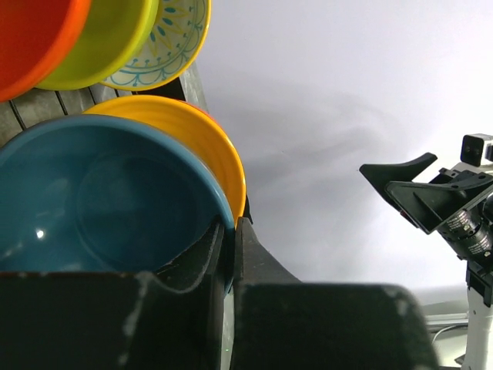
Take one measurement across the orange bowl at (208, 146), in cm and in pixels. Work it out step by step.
Real size ≈ 9.5 cm
Edges: (124, 97), (246, 189)
Size in the image = √((246 − 124)² + (189 − 97)²) = 153 px
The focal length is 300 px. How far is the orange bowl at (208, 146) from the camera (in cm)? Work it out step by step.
Depth = focal length × real size / size in the image = 300 × 9.5 / 153 = 18.6 cm
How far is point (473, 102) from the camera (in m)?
0.609
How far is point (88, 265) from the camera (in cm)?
15.9
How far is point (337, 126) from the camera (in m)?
0.654
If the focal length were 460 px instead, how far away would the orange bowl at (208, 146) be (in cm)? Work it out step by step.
Depth = focal length × real size / size in the image = 460 × 9.5 / 153 = 28.6 cm
